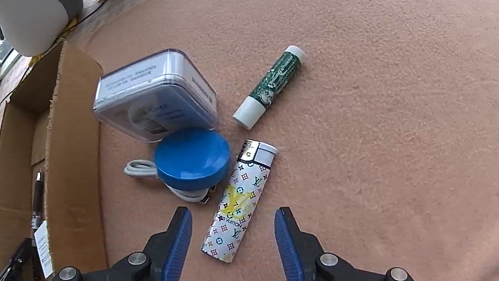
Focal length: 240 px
In this picture, the blue round disc is positioned, with respect to the green-and-white tube, to the left.
In this shot, the vertical image direction of the green-and-white tube with respect to the patterned lighter is up.
Vertical direction of the blue round disc from the green-and-white tube in the frame: down
